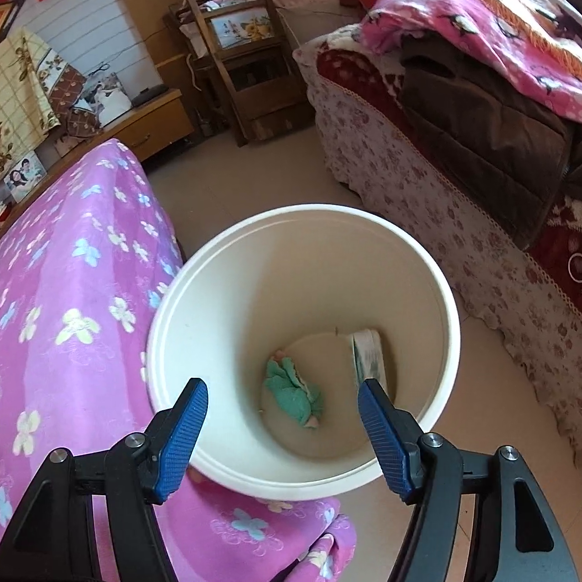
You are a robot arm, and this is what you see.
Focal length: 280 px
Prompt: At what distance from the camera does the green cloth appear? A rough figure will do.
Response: 399mm

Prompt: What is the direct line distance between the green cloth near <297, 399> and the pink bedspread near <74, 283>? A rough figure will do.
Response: 326mm

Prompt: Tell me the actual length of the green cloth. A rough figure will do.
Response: 115mm

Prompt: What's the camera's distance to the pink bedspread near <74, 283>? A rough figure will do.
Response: 190mm

